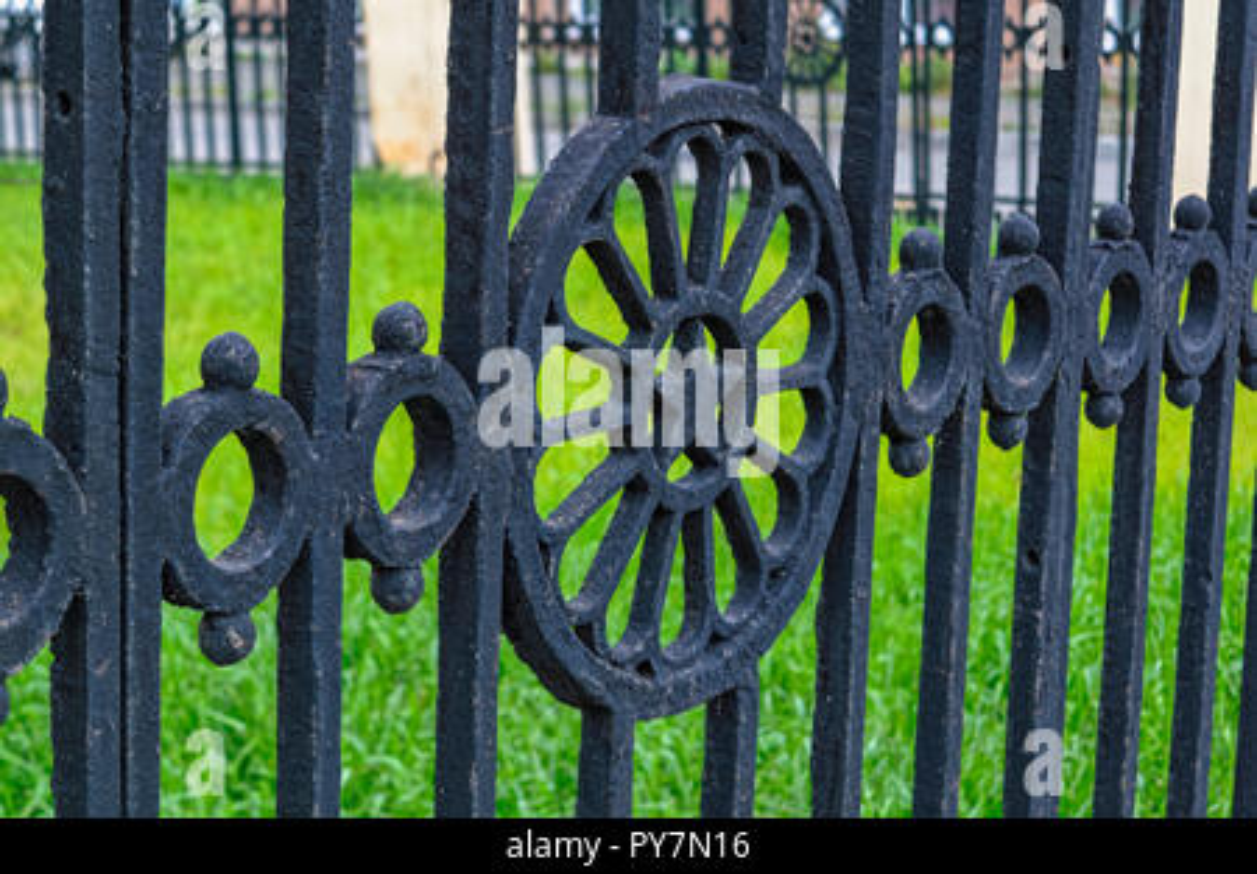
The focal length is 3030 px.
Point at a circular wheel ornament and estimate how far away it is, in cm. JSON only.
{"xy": [685, 450], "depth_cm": 205.0}
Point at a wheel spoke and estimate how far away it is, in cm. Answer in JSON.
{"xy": [649, 590], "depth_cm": 204.4}
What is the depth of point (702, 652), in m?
2.085
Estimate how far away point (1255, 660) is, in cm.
263.3
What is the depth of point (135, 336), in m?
1.720
